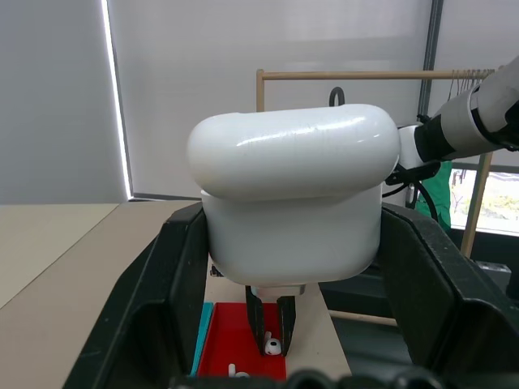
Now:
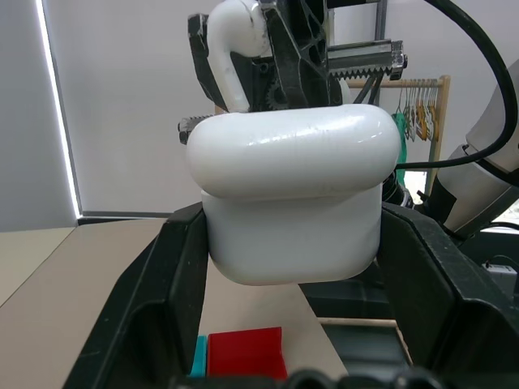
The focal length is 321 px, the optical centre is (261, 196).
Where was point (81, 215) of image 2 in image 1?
[132, 197]
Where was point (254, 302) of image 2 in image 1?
hidden
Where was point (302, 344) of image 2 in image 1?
[306, 324]
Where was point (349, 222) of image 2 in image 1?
moved
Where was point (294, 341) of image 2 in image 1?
[299, 321]
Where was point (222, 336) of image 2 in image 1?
[229, 306]
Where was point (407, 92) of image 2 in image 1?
[459, 84]
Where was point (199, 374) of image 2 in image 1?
[201, 336]
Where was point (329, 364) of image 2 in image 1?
[328, 345]
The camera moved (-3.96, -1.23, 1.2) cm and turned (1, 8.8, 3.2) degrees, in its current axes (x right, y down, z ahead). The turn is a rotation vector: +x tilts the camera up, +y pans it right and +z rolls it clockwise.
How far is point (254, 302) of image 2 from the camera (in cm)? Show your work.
In image 1: hidden, so can't triangulate
Estimated depth ≈ 40.7 cm
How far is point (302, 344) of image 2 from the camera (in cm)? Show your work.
In image 1: (306, 324)
Lens distortion: small
With the camera's turn undone = (306, 324) rotated by (-1, -8.8, -3.2) degrees = (264, 328)
Shift in x = 264 - 302 = -38 px
Pixels from centre = 264 - 261 = 3 px
Depth = (focal length * move right - pixels from centre * move ahead) / shift = (321 * (-3.96) - 3 * 1.2) / (-38) = (-1271.16 - 3.6) / (-38) = -1274.76 / (-38) = 33.5 cm
